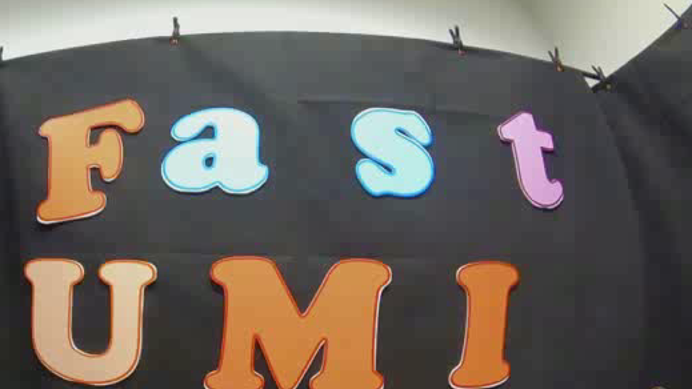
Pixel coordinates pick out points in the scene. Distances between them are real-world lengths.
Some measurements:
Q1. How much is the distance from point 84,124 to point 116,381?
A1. Roughly 28.4 inches

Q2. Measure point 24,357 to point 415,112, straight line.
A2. Roughly 45.1 inches

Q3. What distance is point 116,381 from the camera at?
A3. Roughly 27.8 inches

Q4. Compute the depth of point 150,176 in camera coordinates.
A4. Roughly 34.6 inches

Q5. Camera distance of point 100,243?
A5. Roughly 31.8 inches

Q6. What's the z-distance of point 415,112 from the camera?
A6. Roughly 40.4 inches

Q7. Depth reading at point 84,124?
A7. Roughly 35.9 inches

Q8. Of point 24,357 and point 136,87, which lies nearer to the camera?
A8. Point 24,357

